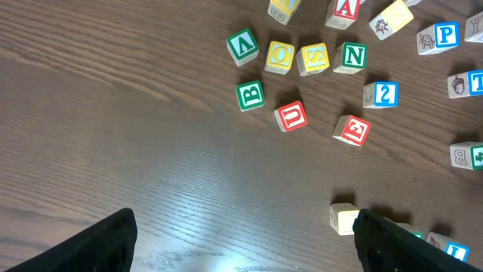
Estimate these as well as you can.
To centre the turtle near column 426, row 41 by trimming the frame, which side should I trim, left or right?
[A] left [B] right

A

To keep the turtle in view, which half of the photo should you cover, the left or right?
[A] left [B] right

A

